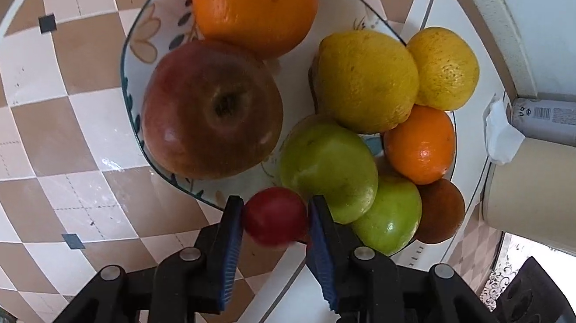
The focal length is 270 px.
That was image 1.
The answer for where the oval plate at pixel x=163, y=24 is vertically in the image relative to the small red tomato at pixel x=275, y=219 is up.
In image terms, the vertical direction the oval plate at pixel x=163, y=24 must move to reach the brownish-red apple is down.
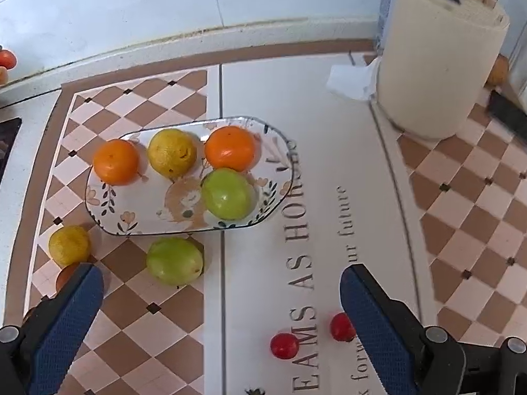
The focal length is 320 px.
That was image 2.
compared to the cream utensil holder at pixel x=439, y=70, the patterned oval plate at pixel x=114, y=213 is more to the left in this shot.
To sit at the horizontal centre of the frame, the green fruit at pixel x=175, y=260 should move right.
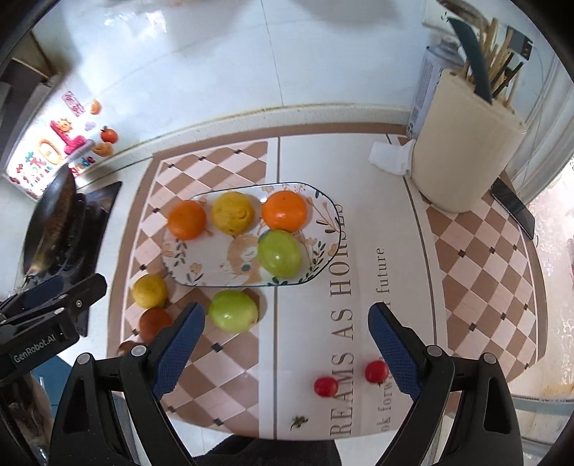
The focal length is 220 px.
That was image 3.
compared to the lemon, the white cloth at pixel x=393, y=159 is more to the right in this shot.
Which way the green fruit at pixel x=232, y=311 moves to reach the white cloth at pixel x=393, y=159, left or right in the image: right.
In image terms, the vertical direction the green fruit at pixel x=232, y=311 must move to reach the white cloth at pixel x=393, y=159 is up.
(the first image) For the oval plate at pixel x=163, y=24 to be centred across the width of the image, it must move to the right.
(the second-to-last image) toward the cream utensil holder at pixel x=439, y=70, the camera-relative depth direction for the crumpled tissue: closer
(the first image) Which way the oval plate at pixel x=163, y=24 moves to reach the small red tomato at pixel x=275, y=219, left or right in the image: right.
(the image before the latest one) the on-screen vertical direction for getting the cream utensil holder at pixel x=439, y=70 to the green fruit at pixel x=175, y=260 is down
